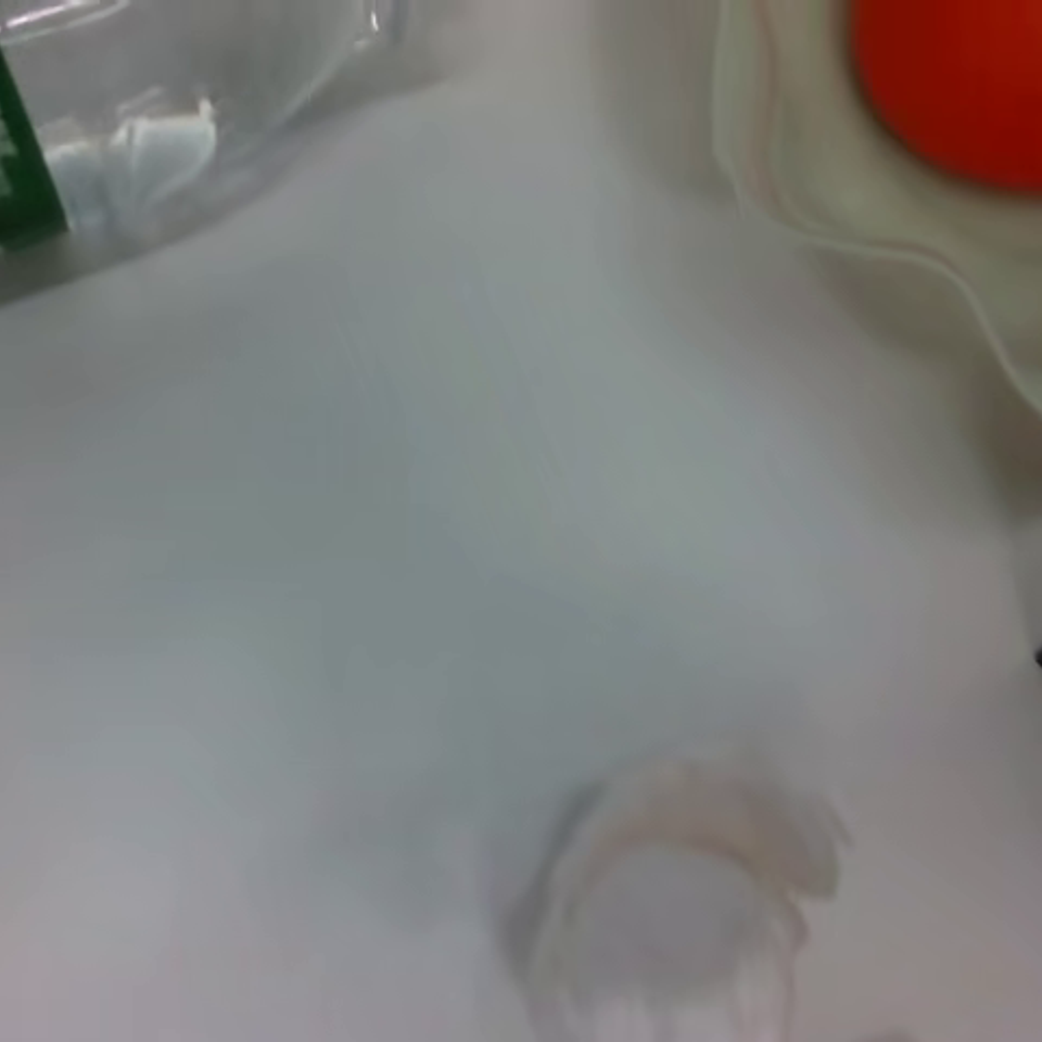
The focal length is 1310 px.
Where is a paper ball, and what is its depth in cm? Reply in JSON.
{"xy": [678, 912], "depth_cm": 25.5}
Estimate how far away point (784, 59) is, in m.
0.306
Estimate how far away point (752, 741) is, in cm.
26.7
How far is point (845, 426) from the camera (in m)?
0.290
